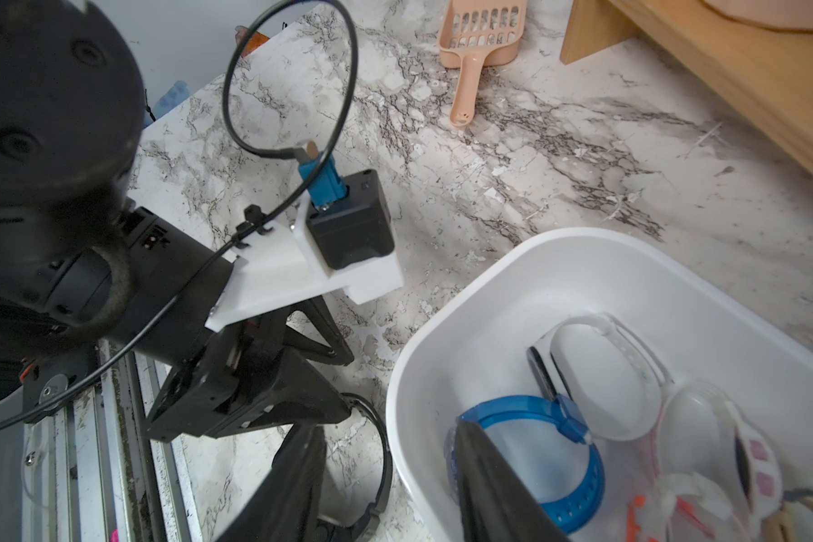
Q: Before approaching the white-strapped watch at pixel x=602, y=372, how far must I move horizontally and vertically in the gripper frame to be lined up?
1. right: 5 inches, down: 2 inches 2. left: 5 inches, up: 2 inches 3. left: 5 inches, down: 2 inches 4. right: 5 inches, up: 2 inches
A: 1.
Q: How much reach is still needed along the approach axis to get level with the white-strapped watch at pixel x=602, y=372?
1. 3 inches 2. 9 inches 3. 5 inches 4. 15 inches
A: 1.
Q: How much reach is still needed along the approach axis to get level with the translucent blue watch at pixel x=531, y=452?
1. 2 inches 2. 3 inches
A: 1.
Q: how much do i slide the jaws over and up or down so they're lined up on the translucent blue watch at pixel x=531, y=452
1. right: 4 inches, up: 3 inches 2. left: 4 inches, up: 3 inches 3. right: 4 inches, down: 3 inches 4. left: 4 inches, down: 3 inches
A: 3.
